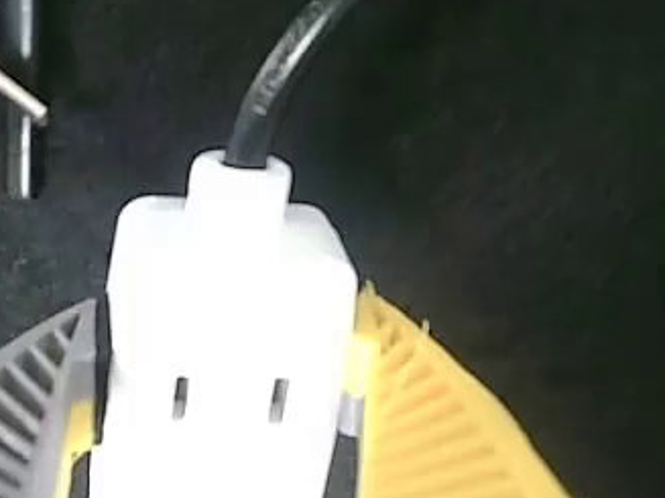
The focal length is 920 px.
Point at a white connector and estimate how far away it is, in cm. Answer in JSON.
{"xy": [230, 285], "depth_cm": 11.7}
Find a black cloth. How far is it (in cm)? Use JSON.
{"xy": [574, 139], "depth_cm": 13.7}
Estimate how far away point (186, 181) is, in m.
0.137
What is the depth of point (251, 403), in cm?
12.2
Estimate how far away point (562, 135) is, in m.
0.136
